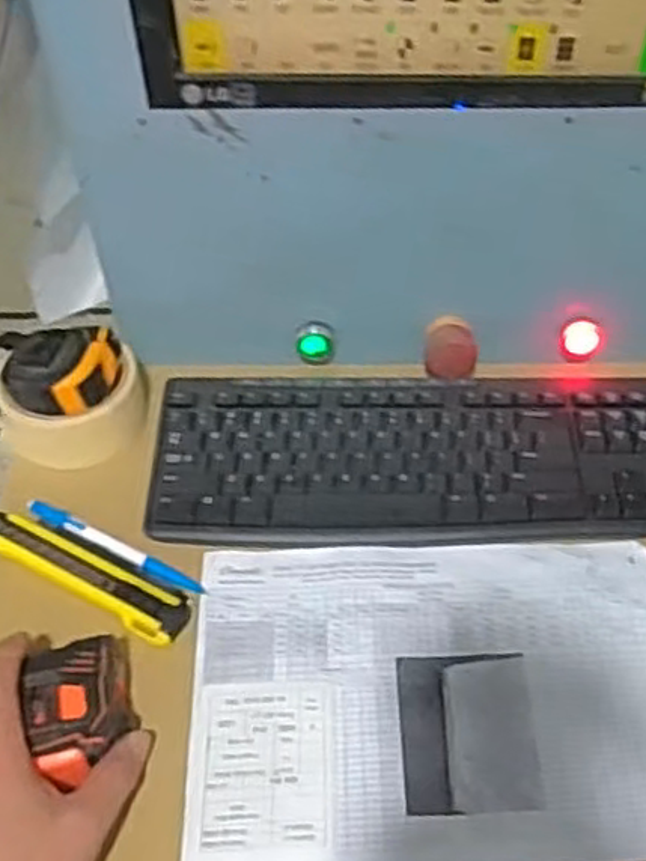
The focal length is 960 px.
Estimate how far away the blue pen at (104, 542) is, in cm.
62.2
